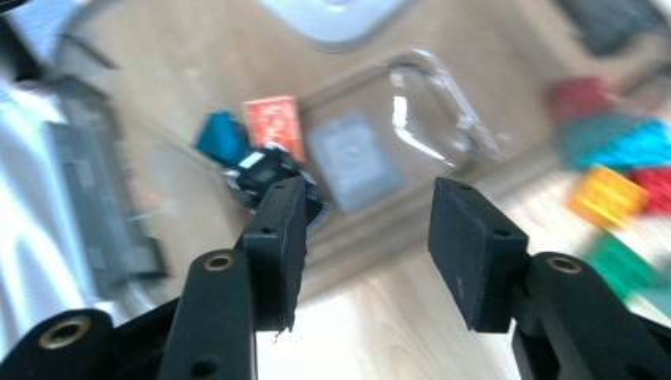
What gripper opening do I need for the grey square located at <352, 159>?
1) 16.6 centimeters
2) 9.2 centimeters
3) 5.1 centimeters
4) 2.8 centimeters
3
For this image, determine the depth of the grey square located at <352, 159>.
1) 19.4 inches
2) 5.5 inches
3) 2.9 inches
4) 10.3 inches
4
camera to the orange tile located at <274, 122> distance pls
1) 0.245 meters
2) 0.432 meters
1
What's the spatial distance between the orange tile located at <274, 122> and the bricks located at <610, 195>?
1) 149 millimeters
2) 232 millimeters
2
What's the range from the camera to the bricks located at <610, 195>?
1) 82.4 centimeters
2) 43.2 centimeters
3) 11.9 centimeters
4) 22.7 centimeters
4
